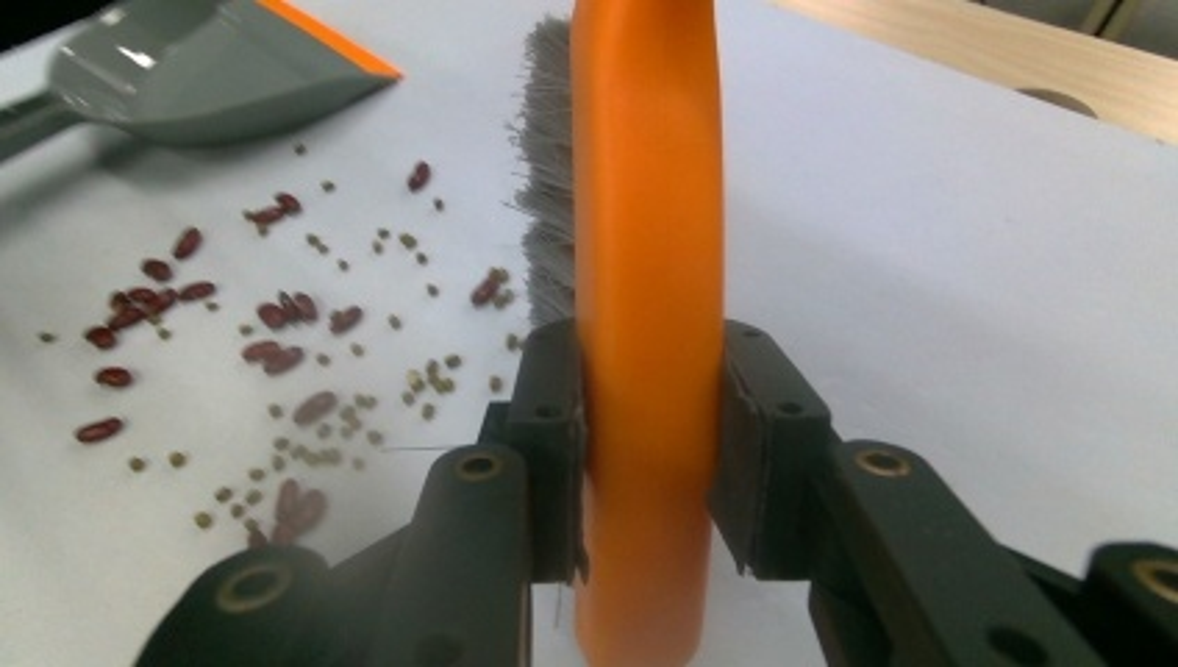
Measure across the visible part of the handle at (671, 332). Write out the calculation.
Real size ≈ 2.1 cm
Opposite edges: (580, 333), (722, 332)
Apparent size = sqrt((722 - 580)^2 + (333 - 332)^2) = 142 px
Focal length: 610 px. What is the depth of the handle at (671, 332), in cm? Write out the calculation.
Distance from the camera = focal length * real size / apparent size = 610 * 2.1 / 142 = 9.0 cm
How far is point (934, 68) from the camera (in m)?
0.308
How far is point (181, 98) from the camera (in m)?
0.360
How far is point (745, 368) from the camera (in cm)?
8.7
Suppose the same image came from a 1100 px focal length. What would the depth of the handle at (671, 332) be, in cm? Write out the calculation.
Distance from the camera = focal length * real size / apparent size = 1100 * 2.1 / 142 = 16.3 cm
